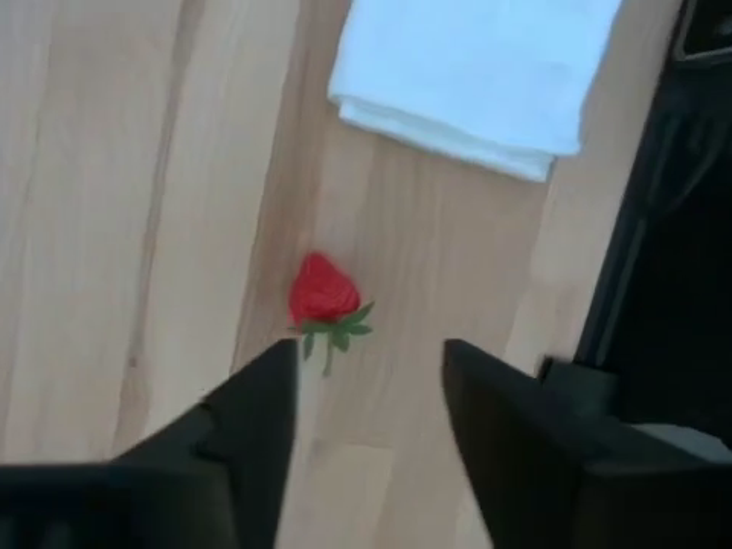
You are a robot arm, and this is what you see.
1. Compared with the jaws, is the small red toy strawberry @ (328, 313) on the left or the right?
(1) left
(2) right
(1)
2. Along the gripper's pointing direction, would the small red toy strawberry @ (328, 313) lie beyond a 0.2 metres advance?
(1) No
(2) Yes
(1)
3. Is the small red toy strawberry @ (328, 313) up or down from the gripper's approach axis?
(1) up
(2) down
(2)
